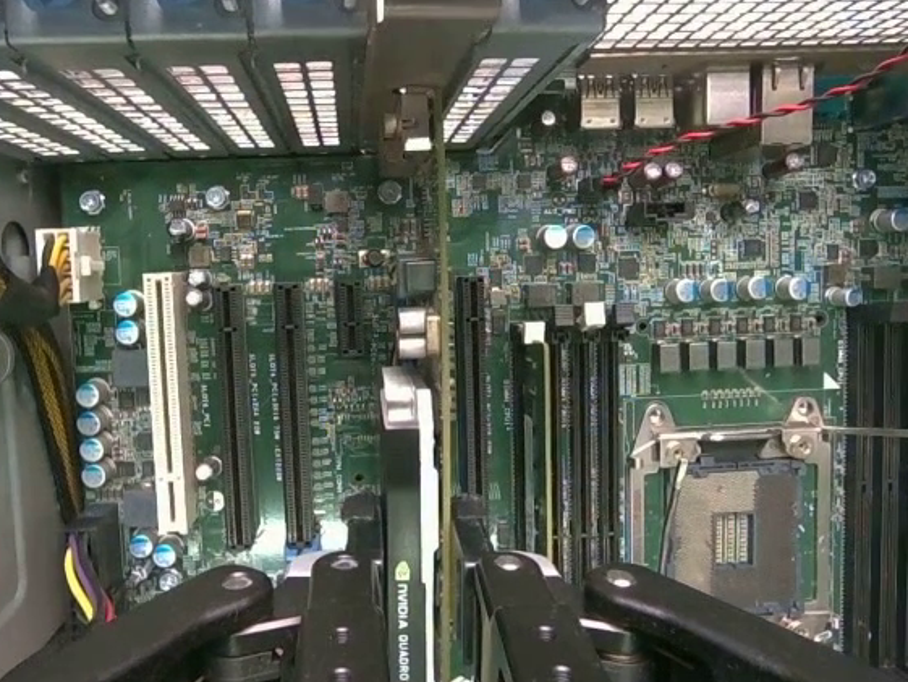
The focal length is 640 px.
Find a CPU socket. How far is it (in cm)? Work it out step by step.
Pixel: (729, 514)
Opposite edges: (630, 518), (831, 518)
Size in the image = 831 − 630 = 201 px
True size ≈ 7.7 cm
Depth = focal length × true size ÷ size in the image = 640 × 7.7 ÷ 201 = 24.5 cm
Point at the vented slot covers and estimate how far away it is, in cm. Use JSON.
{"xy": [220, 101], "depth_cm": 14.8}
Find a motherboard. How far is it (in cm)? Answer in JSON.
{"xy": [340, 242], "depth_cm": 21.9}
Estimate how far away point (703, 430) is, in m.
0.230
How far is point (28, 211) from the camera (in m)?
0.205
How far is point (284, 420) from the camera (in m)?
0.220
